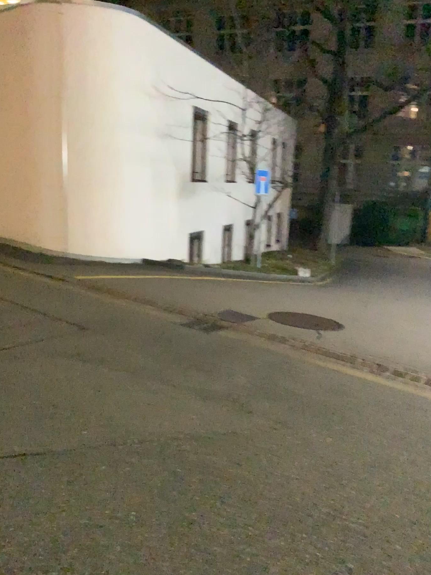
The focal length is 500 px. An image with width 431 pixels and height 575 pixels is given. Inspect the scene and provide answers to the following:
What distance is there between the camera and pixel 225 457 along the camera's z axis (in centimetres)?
309

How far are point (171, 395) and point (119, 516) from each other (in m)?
1.48

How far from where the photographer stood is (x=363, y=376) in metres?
4.65

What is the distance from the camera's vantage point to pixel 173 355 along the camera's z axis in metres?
4.82

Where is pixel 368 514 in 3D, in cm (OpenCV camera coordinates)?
(80, 119, 266)

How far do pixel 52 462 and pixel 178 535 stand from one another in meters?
0.91

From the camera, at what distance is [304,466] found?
3056 mm

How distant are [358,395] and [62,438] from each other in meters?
2.40

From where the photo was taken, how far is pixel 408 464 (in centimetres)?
319

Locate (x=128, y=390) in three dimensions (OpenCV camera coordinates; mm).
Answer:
(-675, 807, 3934)

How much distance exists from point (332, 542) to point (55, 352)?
302 centimetres

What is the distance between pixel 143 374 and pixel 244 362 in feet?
3.38

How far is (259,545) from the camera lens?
7.74ft

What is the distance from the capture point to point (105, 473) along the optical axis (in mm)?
2803

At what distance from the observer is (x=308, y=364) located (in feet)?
15.9

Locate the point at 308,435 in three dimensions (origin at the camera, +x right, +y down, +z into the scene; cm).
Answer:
(64, 101, 344)

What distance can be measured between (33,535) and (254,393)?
2.14 m

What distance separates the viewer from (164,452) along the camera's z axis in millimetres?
3078
